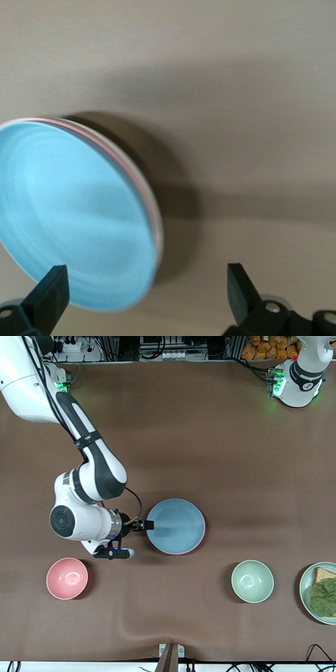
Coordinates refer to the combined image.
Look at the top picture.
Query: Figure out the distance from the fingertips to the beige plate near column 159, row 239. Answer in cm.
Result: Roughly 6.7 centimetres
